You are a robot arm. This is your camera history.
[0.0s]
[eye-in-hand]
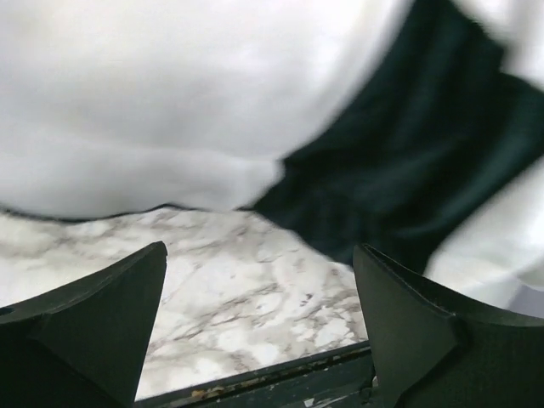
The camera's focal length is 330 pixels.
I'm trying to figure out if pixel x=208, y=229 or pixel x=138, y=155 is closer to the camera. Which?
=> Pixel x=138, y=155.
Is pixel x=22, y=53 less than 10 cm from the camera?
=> No.
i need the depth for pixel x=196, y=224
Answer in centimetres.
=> 32.6 cm.
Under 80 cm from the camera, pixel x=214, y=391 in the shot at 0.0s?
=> Yes.
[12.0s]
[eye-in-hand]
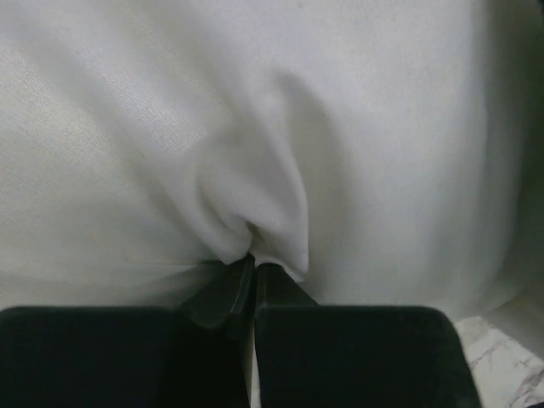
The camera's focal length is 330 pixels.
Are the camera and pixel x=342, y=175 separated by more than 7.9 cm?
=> Yes.
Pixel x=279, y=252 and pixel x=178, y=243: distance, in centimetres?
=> 3.8 cm.
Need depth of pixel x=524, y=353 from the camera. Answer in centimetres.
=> 40.8 cm.
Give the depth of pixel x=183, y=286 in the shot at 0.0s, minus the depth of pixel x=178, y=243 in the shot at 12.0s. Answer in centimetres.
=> 21.8 cm.
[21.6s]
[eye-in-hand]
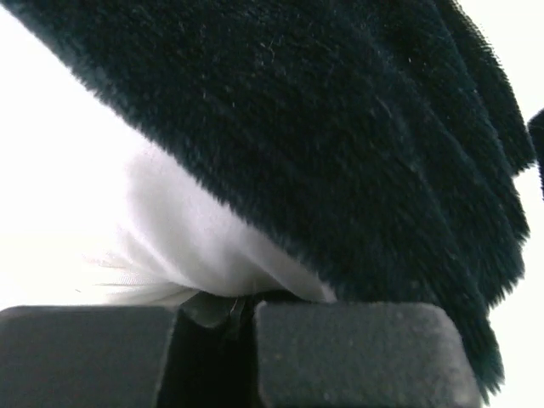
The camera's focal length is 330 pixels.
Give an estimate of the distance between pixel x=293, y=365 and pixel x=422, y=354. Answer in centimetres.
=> 1.2 cm.
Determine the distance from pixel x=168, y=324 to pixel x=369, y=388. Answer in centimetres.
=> 2.2 cm.
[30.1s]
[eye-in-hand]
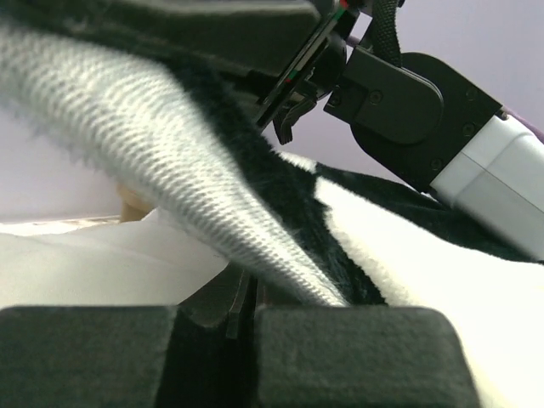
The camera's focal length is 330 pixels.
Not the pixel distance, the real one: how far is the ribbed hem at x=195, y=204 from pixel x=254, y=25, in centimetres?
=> 4.6 cm.
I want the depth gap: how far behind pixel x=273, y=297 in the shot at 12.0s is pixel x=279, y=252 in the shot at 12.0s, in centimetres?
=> 4.4 cm.
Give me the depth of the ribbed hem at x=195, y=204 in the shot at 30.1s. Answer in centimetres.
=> 6.4 cm.
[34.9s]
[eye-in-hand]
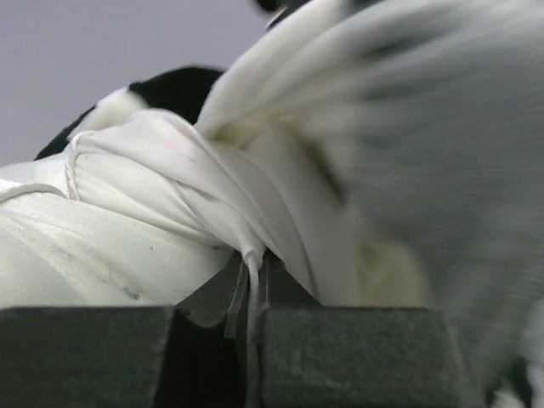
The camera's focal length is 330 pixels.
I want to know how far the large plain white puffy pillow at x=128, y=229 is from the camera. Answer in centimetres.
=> 12.2 cm.
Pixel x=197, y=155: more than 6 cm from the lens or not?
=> Yes.
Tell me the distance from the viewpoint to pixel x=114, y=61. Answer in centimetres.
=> 45.2 cm.
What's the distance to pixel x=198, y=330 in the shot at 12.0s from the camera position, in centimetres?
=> 4.2 cm.
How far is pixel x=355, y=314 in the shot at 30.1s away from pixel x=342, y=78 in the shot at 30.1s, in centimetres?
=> 15.4 cm.
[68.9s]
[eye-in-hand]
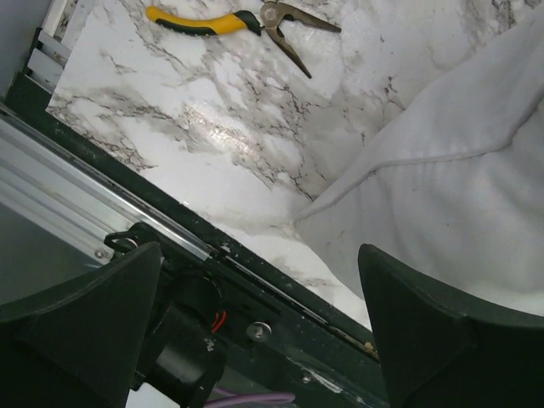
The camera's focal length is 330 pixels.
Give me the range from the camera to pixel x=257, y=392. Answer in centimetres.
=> 45.0 cm.
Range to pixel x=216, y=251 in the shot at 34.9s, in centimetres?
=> 12.9 cm.
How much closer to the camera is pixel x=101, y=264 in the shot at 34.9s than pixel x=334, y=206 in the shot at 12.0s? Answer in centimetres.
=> 2.4 cm.
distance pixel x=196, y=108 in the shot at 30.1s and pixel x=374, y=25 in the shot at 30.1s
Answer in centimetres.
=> 13.4 cm.
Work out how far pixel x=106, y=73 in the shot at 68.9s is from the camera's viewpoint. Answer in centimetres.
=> 30.9 cm.
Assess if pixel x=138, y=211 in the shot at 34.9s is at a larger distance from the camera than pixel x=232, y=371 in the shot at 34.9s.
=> Yes.
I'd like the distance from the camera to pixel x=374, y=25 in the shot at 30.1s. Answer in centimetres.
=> 16.4 cm.
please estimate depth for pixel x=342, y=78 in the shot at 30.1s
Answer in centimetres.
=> 16.5 cm.
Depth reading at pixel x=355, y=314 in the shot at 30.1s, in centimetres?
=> 3.3 cm.
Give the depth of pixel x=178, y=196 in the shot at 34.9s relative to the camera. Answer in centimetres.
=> 12.4 cm.
